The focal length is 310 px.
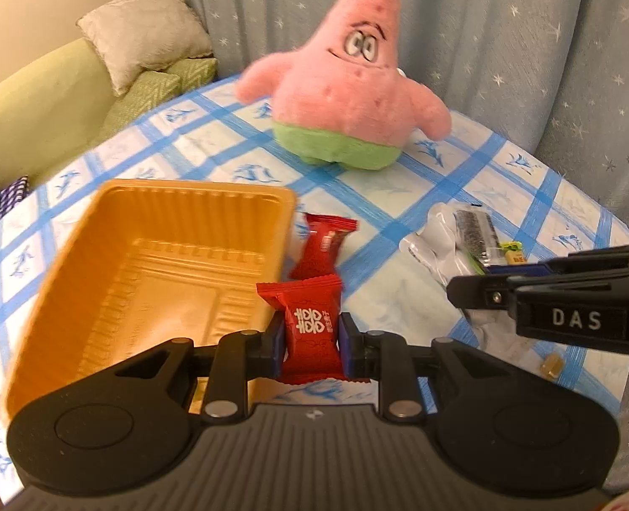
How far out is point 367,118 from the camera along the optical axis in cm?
28.3

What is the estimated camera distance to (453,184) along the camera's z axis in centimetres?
36.4

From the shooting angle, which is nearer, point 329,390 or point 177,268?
point 329,390

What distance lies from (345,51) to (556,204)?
1.168ft

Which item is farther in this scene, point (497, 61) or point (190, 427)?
point (497, 61)

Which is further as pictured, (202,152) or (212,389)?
(202,152)

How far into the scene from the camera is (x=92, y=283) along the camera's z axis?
0.824ft

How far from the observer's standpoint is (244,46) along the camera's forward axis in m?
0.90

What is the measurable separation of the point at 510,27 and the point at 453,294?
1.446 ft

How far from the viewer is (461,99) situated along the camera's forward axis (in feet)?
1.65

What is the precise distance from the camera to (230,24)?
2.770ft

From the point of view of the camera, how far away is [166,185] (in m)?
0.27

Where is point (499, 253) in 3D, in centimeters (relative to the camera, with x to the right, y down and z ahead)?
(18.3, -0.1, 27.3)

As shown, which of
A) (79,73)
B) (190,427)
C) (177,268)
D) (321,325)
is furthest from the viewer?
(79,73)

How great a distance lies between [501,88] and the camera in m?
0.39

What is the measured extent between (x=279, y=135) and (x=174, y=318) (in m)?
0.23

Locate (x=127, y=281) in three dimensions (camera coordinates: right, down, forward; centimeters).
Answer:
(-19.1, 2.9, 28.0)

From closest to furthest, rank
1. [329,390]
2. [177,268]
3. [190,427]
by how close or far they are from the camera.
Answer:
[190,427] < [329,390] < [177,268]

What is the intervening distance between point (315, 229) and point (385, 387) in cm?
20.7

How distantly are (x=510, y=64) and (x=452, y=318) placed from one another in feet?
1.32

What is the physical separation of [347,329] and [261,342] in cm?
3.6

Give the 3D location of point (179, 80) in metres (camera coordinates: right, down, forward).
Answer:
(-0.408, -0.521, 0.772)

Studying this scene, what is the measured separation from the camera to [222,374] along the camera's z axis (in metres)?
0.07
